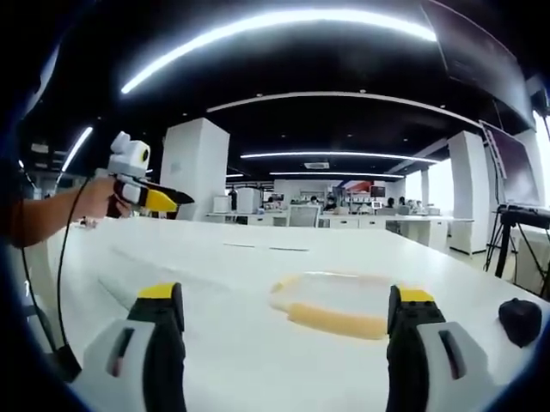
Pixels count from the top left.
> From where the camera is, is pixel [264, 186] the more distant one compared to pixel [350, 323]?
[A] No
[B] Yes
B
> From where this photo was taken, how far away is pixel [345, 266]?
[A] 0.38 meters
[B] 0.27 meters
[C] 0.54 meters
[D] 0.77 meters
A
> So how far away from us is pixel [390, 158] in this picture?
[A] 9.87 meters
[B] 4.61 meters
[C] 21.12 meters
B
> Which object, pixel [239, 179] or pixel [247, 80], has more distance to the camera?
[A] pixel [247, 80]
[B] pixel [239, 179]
B
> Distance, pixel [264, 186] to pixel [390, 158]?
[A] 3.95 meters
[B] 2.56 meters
A
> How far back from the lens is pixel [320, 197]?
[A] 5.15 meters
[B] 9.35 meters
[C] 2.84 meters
A
